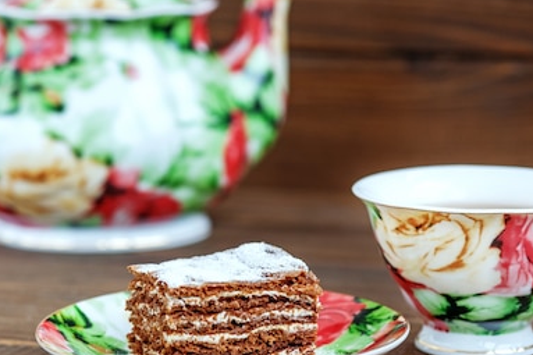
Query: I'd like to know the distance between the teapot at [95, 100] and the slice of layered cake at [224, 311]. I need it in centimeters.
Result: 24.8 cm
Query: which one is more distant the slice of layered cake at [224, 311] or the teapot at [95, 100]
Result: the teapot
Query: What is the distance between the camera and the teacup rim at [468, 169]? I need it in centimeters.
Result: 82.3 cm
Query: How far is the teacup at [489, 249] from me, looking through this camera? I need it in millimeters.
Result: 752 mm
